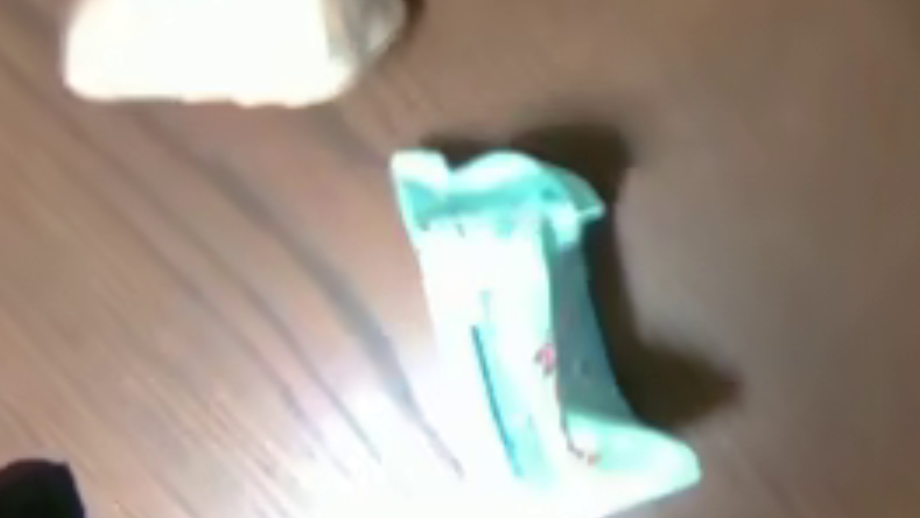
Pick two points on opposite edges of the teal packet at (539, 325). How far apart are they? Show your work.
Physical span ≈ 11.6 cm
Edges: (477, 156), (607, 511)
Apparent span = √((607 − 477)² + (511 − 156)²) = 378 px
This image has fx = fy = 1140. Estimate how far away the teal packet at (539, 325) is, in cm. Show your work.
Distance = focal length × physical span ÷ apparent span = 1140 × 11.6 ÷ 378 = 35.0 cm
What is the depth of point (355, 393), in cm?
39.4
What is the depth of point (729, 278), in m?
0.38
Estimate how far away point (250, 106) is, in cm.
39.9
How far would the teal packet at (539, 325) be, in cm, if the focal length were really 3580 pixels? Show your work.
Distance = focal length × physical span ÷ apparent span = 3580 × 11.6 ÷ 378 = 109.9 cm
